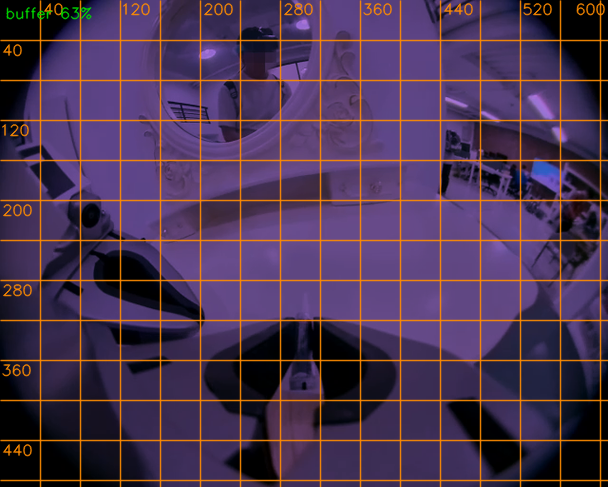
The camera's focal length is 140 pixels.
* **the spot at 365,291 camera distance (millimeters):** 144
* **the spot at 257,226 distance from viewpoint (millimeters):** 304
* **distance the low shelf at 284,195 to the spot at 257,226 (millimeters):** 141
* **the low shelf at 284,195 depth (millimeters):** 390
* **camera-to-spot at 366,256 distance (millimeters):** 183
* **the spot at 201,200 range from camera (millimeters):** 286
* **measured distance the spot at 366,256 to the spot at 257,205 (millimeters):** 349
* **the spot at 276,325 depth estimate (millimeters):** 95
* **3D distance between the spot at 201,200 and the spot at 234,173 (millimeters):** 129
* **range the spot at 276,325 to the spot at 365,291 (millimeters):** 98
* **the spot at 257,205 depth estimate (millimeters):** 409
